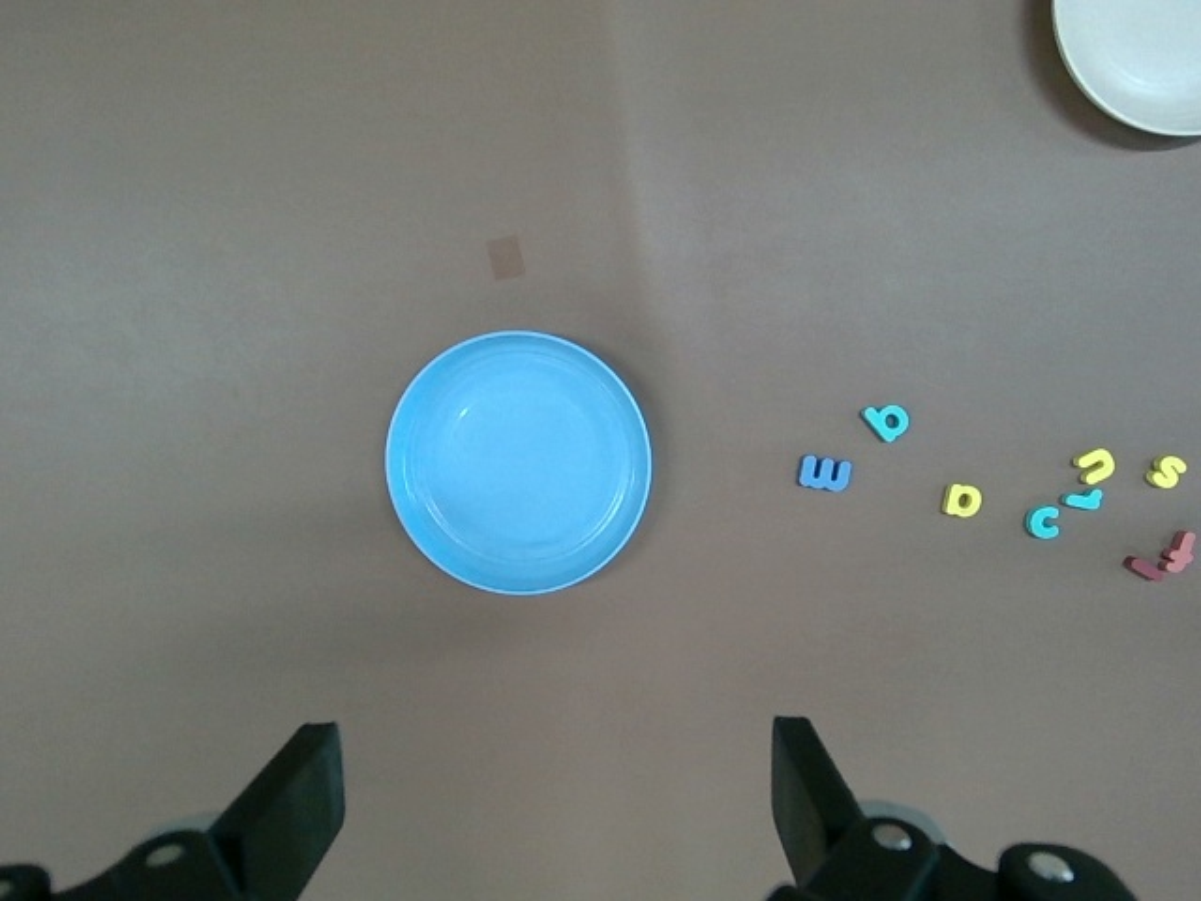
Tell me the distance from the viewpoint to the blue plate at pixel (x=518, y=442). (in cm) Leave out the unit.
55.8
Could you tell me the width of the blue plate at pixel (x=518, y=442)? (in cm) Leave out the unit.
19.8
